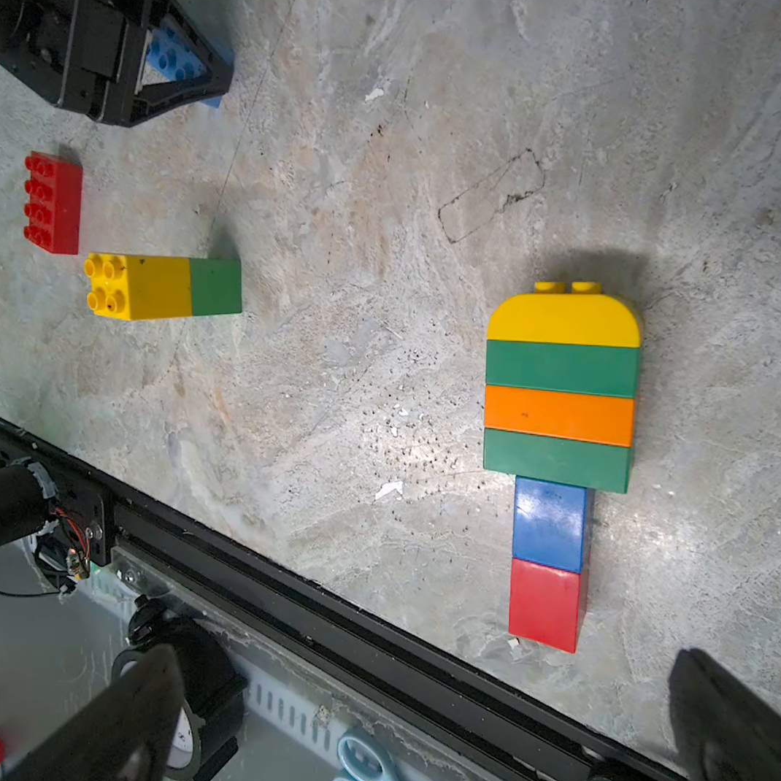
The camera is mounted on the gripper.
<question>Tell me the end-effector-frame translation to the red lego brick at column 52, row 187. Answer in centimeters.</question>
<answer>Move the gripper 27.5 cm to the left, 5.6 cm up and 32.8 cm forward.</answer>
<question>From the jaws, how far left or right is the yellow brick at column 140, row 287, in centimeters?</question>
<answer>From here, 15.2 cm to the left.</answer>
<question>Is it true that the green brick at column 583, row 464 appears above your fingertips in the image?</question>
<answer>Yes.</answer>
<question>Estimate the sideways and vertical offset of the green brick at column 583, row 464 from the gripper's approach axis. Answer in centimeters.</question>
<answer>To line the gripper up with the green brick at column 583, row 464 in its own frame, it should move 6.9 cm to the right and 3.0 cm down.</answer>
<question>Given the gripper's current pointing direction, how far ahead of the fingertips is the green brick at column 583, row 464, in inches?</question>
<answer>Approx. 4.6 in.</answer>
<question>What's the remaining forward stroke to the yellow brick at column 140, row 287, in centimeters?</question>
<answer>It's 19.9 cm.</answer>
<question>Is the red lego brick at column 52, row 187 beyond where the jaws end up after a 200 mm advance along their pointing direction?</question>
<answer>yes</answer>
